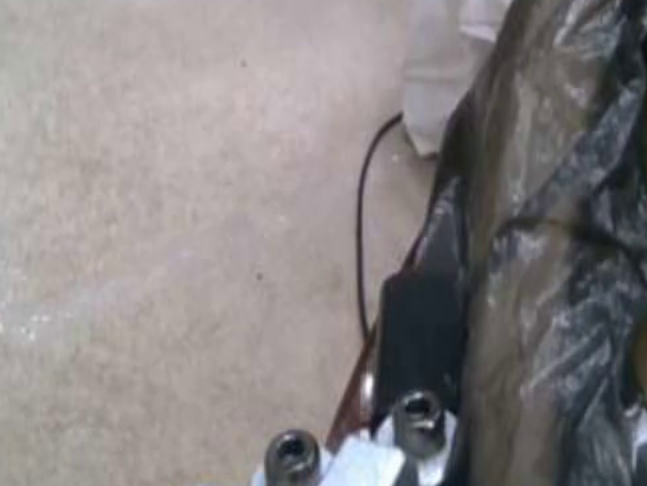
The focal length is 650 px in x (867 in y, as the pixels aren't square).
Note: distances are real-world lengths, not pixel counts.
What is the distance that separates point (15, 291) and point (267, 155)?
0.287 meters

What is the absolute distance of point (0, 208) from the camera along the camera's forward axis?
693 mm

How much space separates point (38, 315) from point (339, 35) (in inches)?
21.38

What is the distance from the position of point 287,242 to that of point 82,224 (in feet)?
0.665

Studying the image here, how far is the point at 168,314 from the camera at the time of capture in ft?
2.061

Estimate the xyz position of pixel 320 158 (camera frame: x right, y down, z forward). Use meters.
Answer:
(-0.001, -0.077, 0.797)

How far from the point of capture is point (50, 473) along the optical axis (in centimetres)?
51.9

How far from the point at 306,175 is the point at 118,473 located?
34.5 centimetres

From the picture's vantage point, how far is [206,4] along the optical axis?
0.989 m

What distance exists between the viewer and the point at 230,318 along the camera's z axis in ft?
2.059

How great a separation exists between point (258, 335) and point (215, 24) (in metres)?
0.464

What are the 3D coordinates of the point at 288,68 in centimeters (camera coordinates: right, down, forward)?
(-4.5, -18.1, 91.0)

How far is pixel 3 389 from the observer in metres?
0.563

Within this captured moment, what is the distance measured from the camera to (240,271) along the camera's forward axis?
666 mm

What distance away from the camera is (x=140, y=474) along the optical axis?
0.523 meters

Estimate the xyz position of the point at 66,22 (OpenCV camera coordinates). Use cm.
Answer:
(-33.7, -22.1, 91.6)

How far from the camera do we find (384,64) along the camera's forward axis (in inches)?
37.29

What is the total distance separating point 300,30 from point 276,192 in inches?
11.97
